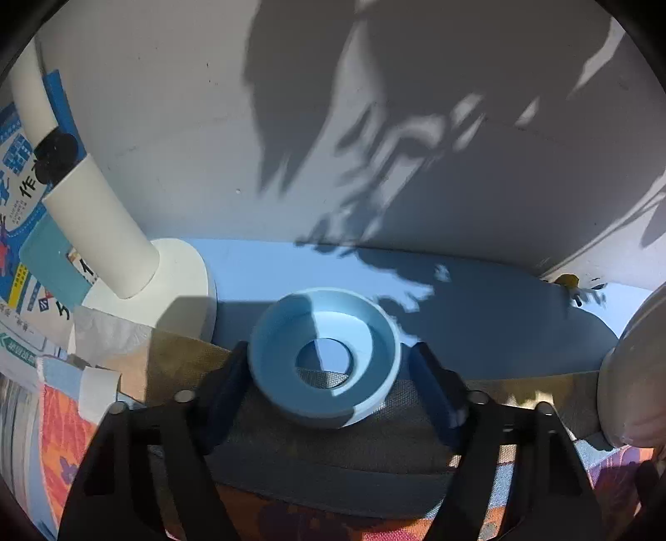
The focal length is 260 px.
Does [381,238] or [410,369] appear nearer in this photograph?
[410,369]

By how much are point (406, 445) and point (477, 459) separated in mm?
47

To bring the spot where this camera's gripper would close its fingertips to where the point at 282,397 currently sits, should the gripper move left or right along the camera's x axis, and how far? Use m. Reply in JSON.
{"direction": "left", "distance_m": 0.019}

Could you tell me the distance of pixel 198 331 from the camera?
119 mm

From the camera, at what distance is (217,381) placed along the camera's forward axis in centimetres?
8.1

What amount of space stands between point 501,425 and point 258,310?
126 mm

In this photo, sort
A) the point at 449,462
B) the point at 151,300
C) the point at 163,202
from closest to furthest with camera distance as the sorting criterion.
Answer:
1. the point at 449,462
2. the point at 151,300
3. the point at 163,202

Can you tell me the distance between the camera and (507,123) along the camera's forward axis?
0.081m

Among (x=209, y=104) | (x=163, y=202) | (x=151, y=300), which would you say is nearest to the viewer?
(x=209, y=104)

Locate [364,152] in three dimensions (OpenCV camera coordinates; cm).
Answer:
(1.7, -6.2, 11.5)

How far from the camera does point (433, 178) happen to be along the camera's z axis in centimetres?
11.8

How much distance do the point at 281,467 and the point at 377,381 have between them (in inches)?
2.18

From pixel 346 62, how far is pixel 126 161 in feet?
0.553

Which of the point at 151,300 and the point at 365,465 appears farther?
the point at 151,300

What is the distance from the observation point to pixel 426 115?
9.3 cm

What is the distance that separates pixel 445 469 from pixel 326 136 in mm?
161

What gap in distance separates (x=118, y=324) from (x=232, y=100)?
0.145 meters

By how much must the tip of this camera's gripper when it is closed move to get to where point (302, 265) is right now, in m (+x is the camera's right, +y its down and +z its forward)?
(-0.017, -0.043, 0.027)

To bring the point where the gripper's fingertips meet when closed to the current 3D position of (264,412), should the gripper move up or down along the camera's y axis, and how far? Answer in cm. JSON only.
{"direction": "down", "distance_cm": 2.2}

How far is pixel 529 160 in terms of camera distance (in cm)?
9.0

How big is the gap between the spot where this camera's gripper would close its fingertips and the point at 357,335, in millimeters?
17

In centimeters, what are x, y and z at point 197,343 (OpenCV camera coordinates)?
(-6.6, 3.3, 11.3)

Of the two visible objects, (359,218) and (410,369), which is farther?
(359,218)

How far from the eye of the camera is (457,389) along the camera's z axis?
7.5cm

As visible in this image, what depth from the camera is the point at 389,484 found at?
0.074 m

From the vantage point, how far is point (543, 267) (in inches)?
5.45

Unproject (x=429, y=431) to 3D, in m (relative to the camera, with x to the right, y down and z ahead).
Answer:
(0.042, 0.065, 0.088)
